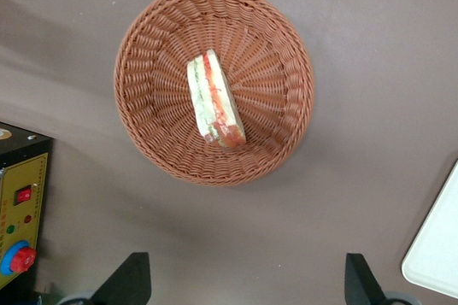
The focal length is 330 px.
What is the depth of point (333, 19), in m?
0.508
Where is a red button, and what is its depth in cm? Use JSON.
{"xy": [27, 219], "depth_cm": 56.8}
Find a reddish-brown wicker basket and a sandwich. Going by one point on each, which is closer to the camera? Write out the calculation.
Reddish-brown wicker basket: pixel (140, 53), depth ≈ 49.7 cm
Sandwich: pixel (214, 100), depth ≈ 45.1 cm
Compare the depths: 45.1 < 49.7
Answer: sandwich
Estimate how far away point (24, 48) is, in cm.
54.1
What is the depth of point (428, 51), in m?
0.513
